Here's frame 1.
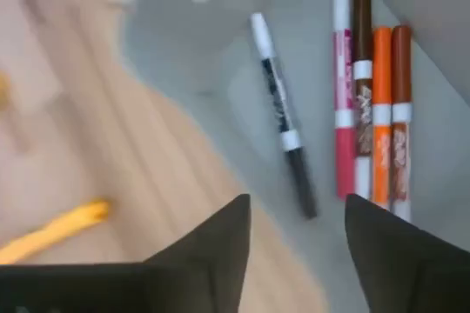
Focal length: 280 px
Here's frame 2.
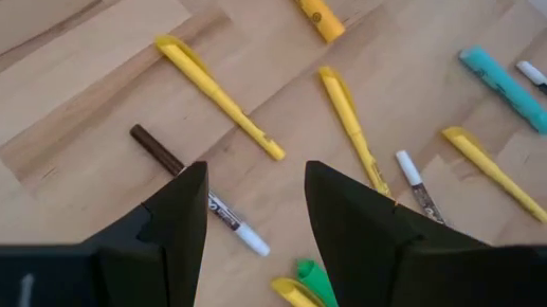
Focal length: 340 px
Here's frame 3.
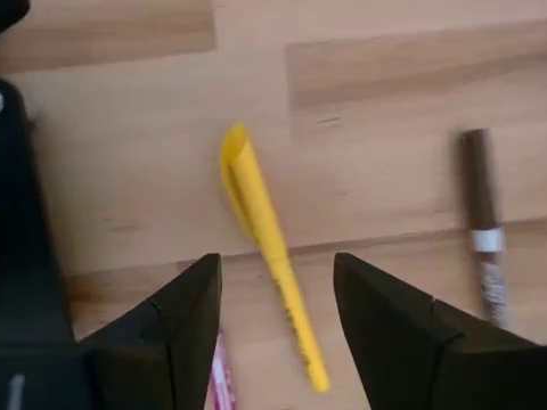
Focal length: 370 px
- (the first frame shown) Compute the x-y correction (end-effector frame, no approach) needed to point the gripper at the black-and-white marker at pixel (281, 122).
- 0.2 inches left / 0.5 inches up.
